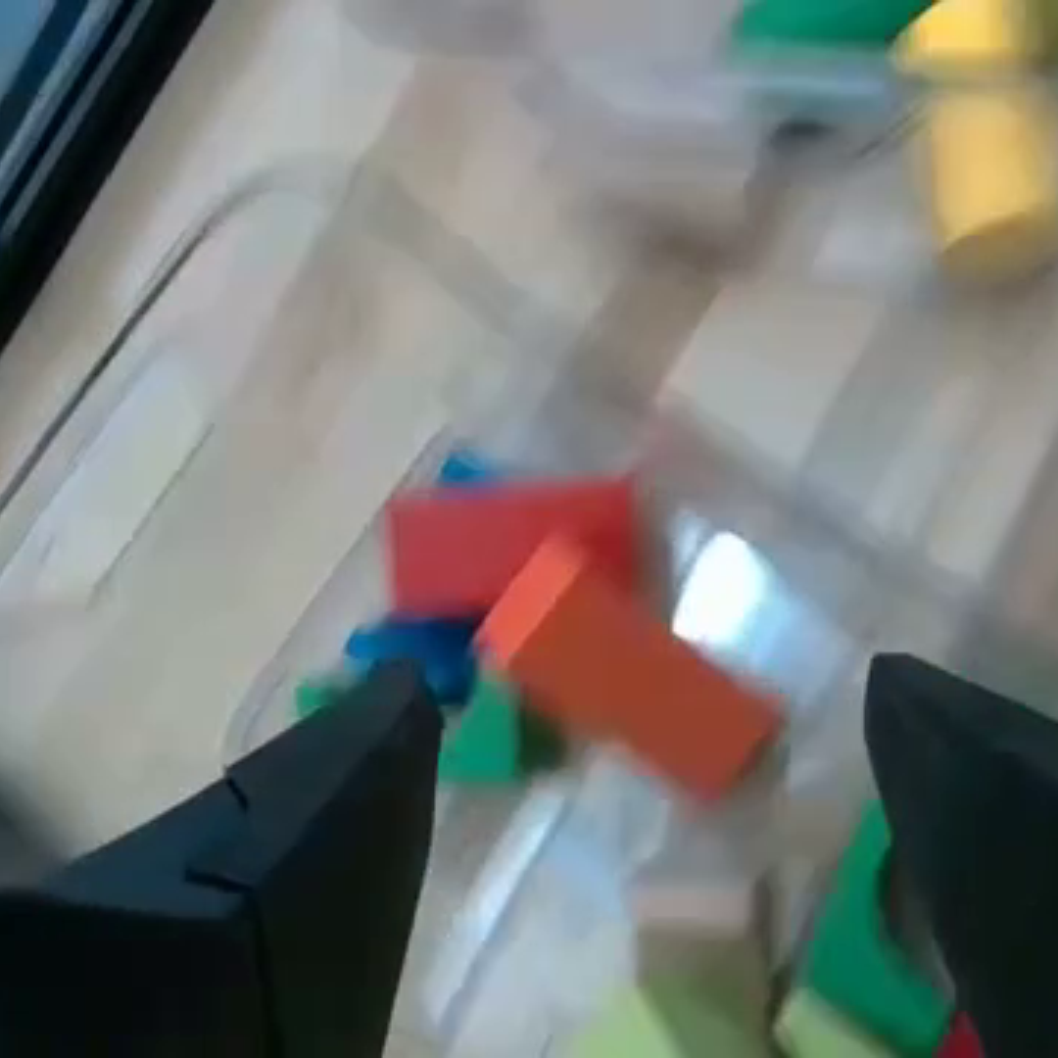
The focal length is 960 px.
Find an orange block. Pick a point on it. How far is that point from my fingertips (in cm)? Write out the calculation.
Where the fingertips would meet: at (652, 705), depth ≈ 11.0 cm
Orange block: at (603, 671), depth ≈ 21.8 cm
Forward = object depth - fingertip depth = 21.8 - 11.0 = 10.8 cm
Right of the fingertips ≈ -0.1 cm
Down from the fingertips ≈ 1.1 cm
Distance = √(forward² + right² + down²) = √(10.8² + (-0.1)² + 1.1²) = 10.9 cm
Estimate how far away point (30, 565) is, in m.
0.33
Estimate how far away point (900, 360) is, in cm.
25.6
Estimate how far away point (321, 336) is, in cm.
31.3
